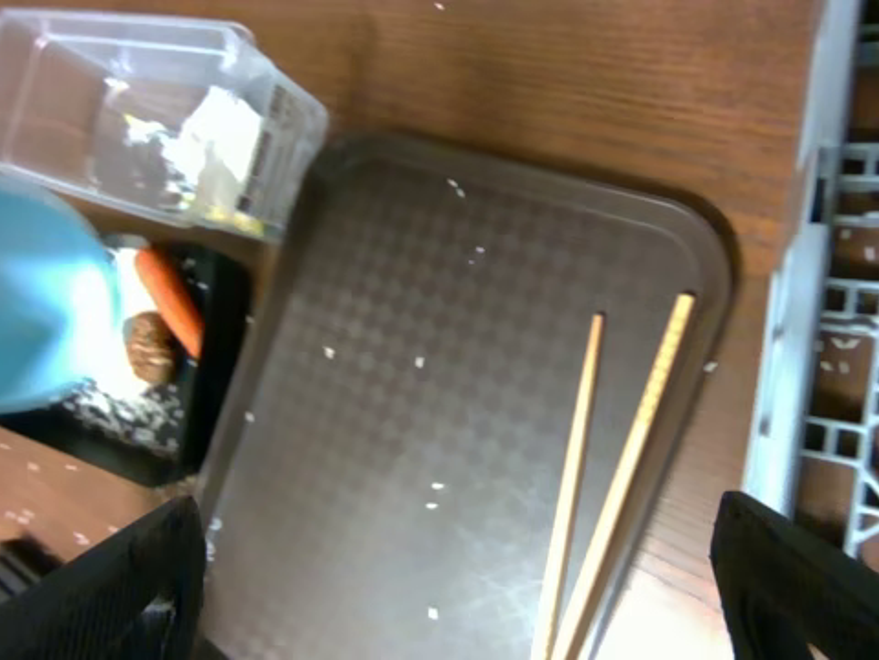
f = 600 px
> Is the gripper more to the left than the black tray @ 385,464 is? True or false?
False
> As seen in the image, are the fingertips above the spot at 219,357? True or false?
False
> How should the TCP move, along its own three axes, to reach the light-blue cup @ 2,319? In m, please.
Left 0.248 m, then down 0.056 m, then forward 0.215 m
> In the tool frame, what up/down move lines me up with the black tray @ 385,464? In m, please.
Down 0.175 m
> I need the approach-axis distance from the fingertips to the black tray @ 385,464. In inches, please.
9.8 in
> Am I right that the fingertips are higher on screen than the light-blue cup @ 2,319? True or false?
False
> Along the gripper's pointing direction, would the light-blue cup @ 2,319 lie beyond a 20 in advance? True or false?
False
